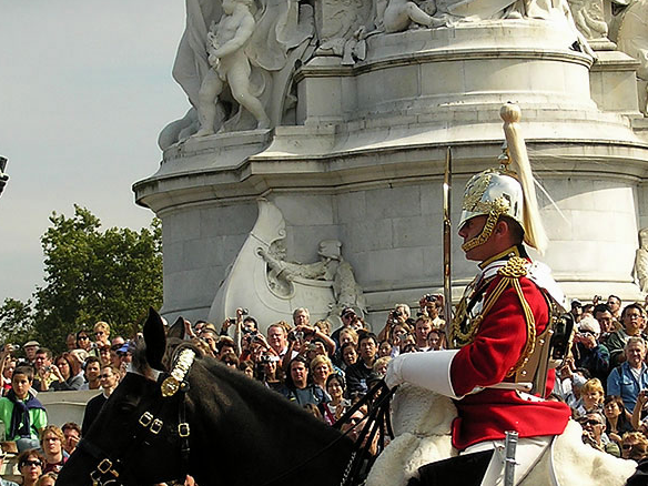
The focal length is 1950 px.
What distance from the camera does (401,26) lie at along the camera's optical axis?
2396 cm

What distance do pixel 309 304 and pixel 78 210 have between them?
30.4 metres

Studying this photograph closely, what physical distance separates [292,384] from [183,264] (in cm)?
993

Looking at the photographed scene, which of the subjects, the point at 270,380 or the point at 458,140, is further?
the point at 458,140

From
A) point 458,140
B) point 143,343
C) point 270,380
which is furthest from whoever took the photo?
point 458,140

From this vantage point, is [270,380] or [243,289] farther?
[243,289]

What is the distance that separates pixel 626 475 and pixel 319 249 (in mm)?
16707

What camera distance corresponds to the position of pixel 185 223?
2559 cm

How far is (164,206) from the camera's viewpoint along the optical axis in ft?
84.9

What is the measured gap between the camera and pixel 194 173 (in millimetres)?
25045

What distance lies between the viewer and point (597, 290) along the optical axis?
23.0m

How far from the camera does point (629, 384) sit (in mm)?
16144

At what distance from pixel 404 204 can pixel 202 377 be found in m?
15.9

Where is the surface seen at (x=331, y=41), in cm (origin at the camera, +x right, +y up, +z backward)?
(9, 256, -2489)

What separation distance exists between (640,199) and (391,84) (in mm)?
3540

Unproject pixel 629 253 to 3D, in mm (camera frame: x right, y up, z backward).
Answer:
(3736, -130, -23916)

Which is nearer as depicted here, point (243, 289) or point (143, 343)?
point (143, 343)

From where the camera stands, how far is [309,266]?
2379 cm

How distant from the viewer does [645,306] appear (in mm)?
20874

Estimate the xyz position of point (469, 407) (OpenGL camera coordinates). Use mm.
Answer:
(556, -628, -7426)

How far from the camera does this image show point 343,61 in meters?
24.6

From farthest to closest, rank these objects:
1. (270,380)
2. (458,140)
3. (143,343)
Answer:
(458,140)
(270,380)
(143,343)

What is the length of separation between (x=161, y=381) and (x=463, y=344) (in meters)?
1.19
